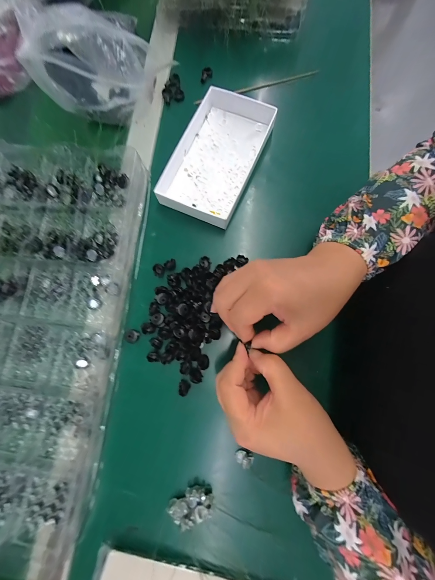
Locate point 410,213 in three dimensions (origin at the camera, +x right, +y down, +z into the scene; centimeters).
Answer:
(17.5, -6.9, 19.9)

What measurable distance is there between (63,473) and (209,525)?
0.527ft

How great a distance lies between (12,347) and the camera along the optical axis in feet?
0.85

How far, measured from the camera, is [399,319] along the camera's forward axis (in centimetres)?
33.9

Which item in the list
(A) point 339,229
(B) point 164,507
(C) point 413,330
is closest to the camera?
(A) point 339,229

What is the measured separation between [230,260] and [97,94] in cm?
33.0

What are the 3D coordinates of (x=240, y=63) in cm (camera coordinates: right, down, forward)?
(4.0, -39.9, 38.6)

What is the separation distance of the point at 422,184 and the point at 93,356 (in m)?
0.38

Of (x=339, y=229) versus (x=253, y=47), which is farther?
(x=253, y=47)

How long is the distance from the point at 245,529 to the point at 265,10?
0.67m

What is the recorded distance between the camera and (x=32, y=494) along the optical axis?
0.725 ft

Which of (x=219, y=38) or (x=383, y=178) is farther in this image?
(x=219, y=38)

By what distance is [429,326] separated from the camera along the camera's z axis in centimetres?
32.2

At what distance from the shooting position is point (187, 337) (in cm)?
25.6

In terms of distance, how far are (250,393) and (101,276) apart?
21.7 cm

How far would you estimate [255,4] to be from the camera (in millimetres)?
316

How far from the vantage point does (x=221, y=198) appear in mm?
293

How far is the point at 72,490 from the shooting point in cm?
22.2

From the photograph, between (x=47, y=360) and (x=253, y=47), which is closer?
(x=47, y=360)

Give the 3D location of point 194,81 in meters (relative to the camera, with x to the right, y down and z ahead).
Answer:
(-0.036, -0.322, 0.338)

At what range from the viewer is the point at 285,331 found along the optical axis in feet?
0.60

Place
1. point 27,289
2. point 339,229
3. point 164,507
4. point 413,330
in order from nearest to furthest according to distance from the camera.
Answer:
1. point 339,229
2. point 164,507
3. point 27,289
4. point 413,330

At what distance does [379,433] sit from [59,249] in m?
0.51
